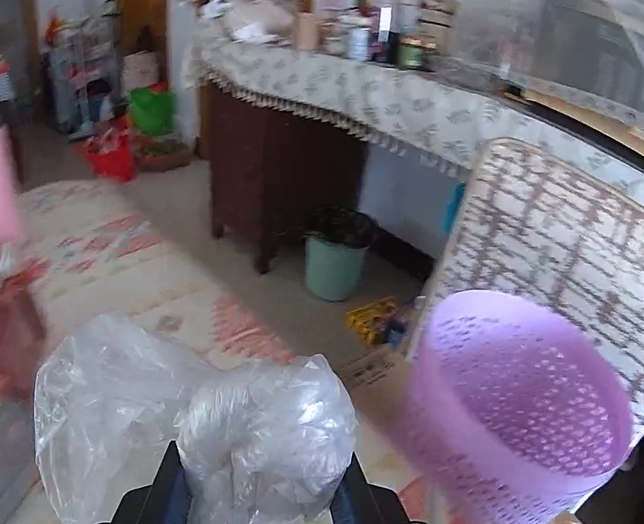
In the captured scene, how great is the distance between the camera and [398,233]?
6.001 feet

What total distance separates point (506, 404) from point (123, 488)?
1.419ft

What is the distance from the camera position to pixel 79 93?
3127 mm

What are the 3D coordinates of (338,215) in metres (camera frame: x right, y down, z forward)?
(0.062, -0.173, 1.593)

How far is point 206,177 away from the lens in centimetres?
251.5

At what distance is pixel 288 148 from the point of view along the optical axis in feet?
4.85

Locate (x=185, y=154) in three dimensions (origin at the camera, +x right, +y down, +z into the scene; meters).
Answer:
(-0.875, -0.738, 2.683)

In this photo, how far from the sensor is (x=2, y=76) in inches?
76.67

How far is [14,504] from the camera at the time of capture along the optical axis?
169 millimetres

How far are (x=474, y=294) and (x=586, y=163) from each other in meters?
0.53

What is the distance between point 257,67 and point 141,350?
1343mm

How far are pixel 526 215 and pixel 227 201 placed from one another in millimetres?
1365

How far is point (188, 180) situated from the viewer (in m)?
2.45

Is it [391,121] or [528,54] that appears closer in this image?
[528,54]

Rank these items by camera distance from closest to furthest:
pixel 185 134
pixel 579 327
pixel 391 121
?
1. pixel 579 327
2. pixel 391 121
3. pixel 185 134

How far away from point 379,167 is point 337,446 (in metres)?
1.77

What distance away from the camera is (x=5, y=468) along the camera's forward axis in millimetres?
175

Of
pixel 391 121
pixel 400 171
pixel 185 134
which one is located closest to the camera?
pixel 391 121

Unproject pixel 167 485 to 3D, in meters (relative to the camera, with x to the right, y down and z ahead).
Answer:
(-0.034, 0.049, 0.081)

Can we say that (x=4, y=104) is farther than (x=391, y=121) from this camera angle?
Yes

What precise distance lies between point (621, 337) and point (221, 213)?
5.210ft

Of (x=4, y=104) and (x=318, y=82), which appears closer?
(x=318, y=82)

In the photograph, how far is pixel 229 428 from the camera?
93 millimetres
